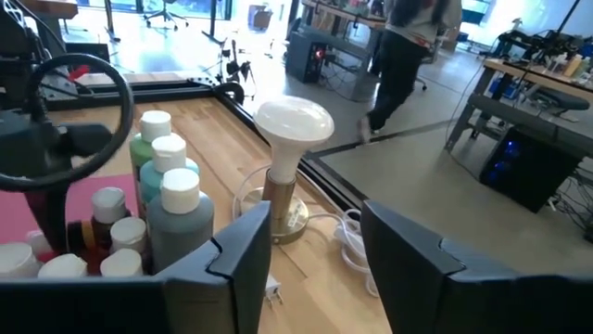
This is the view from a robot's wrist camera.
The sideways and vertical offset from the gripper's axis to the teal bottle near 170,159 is 113 mm left and 27 mm down.
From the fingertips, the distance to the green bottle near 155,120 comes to 229 mm.
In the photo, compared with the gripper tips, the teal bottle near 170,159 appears higher.
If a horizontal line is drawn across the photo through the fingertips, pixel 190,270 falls below it.
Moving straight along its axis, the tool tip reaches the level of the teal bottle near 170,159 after 136 mm.
